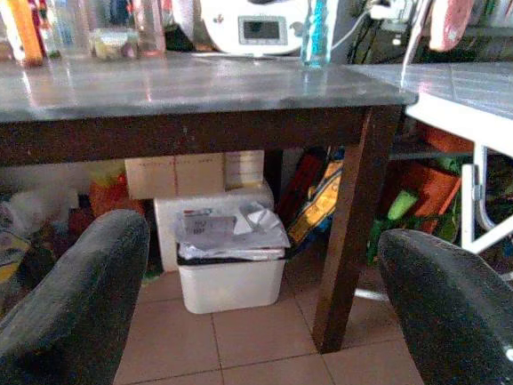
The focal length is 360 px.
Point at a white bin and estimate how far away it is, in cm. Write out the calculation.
Location: (225, 286)
Endpoints: (182, 289), (280, 284)
Size in pixels = sqrt((280 - 182)**2 + (289 - 284)**2) = 98 px
Real size ~ 27.2 cm
Distance = focal length * real size / size in pixels = 360 * 27.2 / 98 = 99.9 cm
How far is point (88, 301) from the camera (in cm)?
6.4
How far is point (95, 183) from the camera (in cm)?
103.8
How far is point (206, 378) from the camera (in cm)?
87.8
